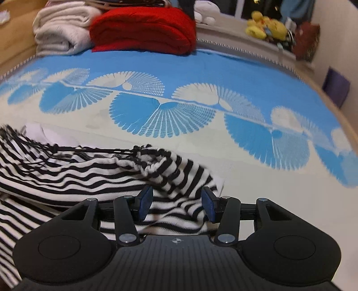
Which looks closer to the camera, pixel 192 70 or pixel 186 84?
pixel 186 84

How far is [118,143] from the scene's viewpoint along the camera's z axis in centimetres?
29.9

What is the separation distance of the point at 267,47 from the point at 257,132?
1049 mm

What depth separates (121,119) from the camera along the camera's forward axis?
1.159ft

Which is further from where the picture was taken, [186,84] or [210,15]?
[210,15]

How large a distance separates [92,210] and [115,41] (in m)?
0.930

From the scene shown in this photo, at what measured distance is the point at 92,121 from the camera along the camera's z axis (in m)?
0.337

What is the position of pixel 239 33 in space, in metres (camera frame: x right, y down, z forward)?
(0.454, -0.863, 0.950)

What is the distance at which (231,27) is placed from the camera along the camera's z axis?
1.410 metres

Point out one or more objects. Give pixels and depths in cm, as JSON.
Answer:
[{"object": "folded red blanket", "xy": [143, 29], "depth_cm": 63.3}, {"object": "beige blanket", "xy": [60, 31], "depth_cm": 60.5}, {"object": "bed cover", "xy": [223, 73], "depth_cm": 62.5}]

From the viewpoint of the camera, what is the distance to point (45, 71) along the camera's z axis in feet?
1.860

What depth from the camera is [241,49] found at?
102.5cm

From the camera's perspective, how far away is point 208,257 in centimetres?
4.7

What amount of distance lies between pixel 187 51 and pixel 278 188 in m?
0.751

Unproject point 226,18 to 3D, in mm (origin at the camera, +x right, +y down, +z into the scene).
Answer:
(544, -1493, 1391)

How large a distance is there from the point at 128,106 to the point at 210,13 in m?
1.135

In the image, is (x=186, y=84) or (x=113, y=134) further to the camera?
(x=186, y=84)

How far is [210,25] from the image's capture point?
97.3 cm
